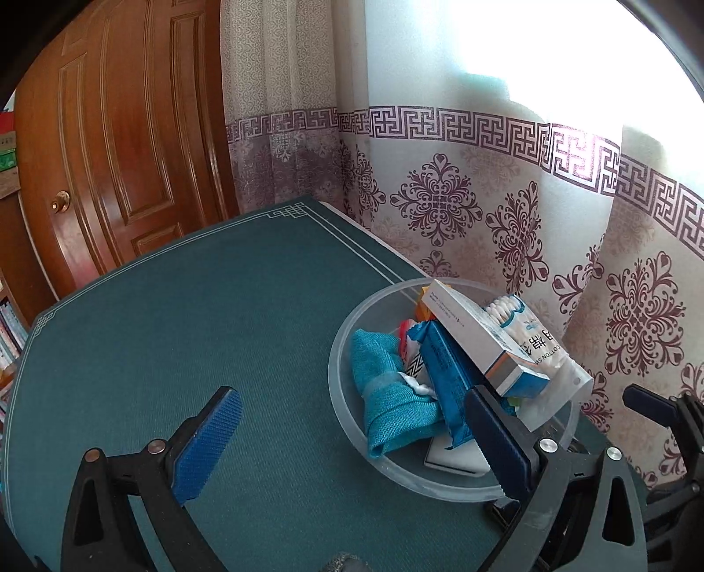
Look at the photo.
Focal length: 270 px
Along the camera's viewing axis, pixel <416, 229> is 40 cm out.
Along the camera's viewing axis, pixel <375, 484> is 17 cm out.
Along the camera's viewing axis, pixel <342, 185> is 58 cm out.
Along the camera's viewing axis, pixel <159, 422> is 19 cm out.
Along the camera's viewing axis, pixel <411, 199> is 37 cm out.
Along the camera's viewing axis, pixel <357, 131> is 42 cm out.
